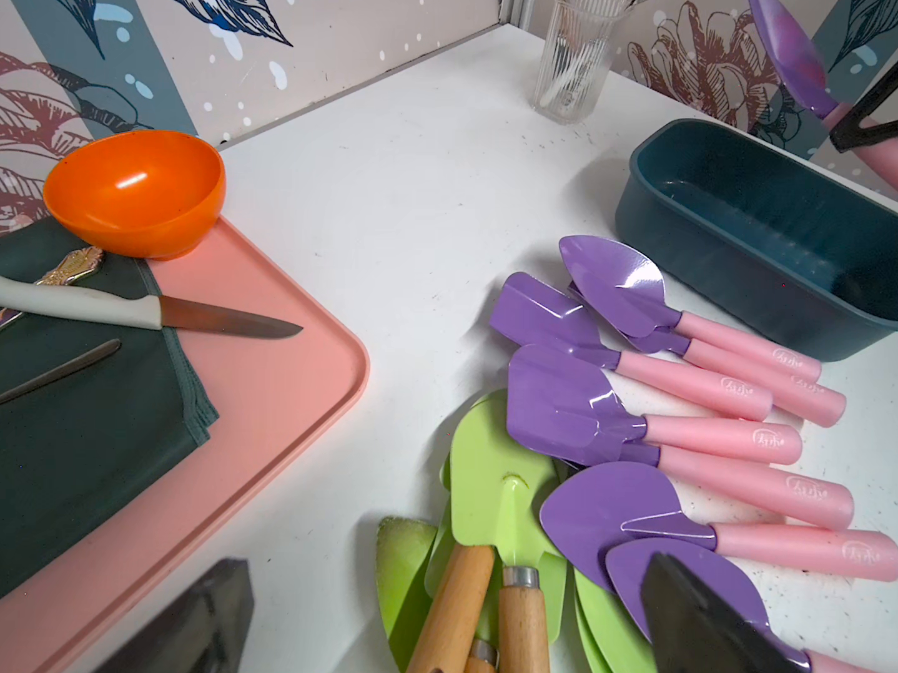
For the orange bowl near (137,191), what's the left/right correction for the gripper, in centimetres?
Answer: left: 24.4
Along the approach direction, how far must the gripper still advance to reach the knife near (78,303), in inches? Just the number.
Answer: 7.8
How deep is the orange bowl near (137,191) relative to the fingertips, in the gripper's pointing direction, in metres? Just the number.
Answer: 0.281
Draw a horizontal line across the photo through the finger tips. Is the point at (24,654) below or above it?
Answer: below
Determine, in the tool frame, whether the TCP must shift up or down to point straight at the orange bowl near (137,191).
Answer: up
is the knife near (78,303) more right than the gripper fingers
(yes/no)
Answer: no
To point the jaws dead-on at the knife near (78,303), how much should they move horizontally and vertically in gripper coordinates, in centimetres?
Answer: left: 24.6, down: 2.1
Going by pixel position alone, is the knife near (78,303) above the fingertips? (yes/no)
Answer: yes
